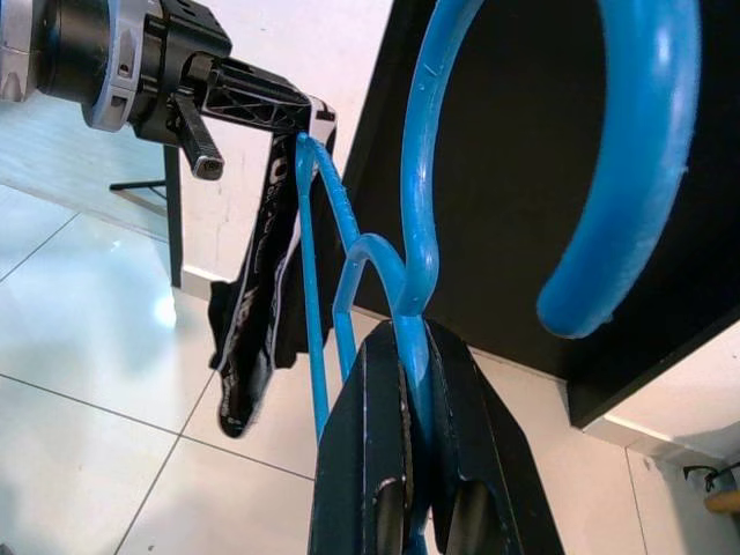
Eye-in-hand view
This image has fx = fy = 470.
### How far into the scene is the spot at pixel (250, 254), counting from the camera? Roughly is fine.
~11 in.

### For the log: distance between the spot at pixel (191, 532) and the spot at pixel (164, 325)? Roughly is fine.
~17 in.

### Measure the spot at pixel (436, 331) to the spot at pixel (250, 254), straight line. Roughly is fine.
~8 in.

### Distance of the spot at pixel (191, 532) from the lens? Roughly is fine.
~33 in.

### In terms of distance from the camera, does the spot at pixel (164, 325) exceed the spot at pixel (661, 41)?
Yes.

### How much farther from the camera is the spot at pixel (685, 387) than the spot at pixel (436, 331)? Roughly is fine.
~36 in.

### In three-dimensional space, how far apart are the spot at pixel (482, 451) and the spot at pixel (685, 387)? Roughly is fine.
~46 in.

